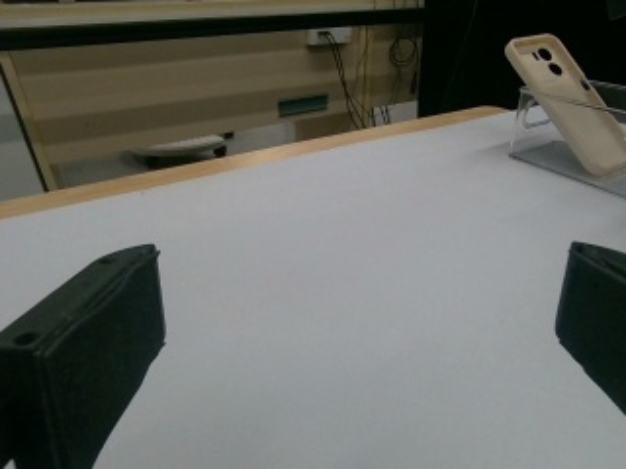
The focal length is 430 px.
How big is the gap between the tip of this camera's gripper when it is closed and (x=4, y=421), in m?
0.078

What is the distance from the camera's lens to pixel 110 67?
1.241 meters

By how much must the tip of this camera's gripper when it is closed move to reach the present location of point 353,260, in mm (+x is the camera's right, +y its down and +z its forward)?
(18, 11, 184)

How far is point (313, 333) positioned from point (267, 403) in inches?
2.00

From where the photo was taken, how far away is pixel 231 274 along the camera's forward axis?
0.940ft

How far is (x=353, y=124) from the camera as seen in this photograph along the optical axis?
69.44 inches

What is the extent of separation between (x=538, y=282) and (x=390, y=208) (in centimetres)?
13.4

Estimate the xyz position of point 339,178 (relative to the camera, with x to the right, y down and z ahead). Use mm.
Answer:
(26, -55, 422)

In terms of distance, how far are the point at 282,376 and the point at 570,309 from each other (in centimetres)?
14.9

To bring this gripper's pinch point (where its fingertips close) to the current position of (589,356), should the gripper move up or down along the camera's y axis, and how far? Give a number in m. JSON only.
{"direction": "down", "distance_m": 0.018}

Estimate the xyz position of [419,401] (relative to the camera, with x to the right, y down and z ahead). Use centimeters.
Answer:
(5.0, 7.8, 19.7)

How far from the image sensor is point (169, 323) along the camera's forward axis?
0.806 feet

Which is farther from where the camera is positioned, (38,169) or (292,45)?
(292,45)

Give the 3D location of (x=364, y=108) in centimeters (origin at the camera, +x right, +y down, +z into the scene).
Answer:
(21.4, -52.1, 175.5)

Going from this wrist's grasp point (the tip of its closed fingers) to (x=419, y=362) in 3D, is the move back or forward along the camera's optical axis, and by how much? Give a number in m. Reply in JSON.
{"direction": "forward", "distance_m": 0.103}

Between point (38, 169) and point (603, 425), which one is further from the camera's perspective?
point (38, 169)

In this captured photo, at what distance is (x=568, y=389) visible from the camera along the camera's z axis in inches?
7.88

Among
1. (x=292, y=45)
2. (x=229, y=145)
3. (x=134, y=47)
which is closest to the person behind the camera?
(x=134, y=47)

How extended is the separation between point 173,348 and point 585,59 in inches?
52.76

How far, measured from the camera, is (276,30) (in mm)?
1131

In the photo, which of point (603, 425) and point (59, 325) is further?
point (603, 425)

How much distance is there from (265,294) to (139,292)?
0.188 m

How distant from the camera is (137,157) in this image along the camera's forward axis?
6.632 ft

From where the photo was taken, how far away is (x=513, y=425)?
185 mm

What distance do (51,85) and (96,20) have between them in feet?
0.761

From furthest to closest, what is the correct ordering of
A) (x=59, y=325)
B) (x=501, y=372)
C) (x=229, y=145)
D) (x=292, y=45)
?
(x=229, y=145)
(x=292, y=45)
(x=501, y=372)
(x=59, y=325)

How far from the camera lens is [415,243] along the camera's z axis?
0.317m
